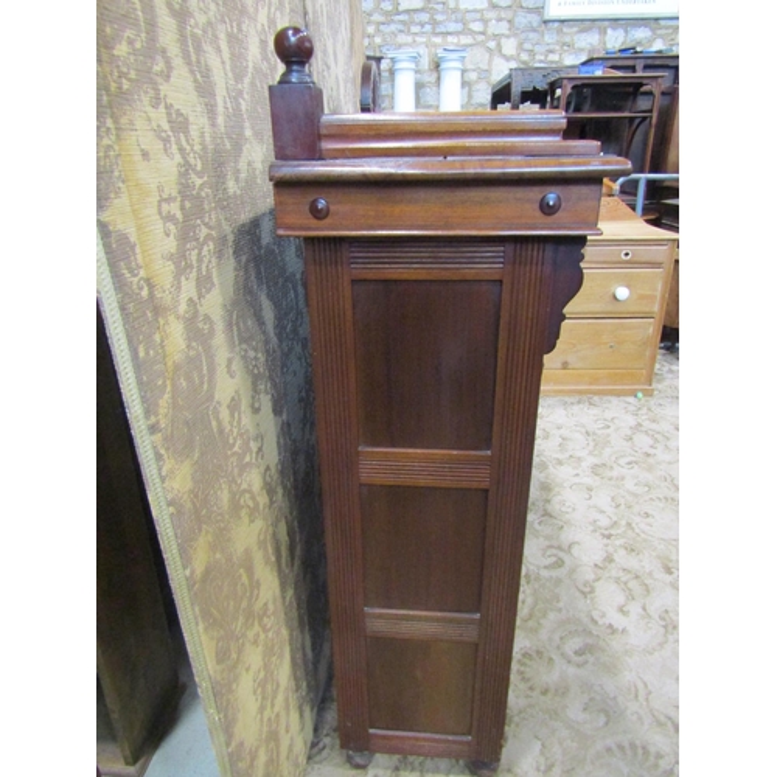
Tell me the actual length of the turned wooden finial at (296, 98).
about 0.19 m
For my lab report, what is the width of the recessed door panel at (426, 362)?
about 0.23 m
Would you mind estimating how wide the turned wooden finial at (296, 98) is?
about 0.07 m
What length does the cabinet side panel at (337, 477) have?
about 0.87 m
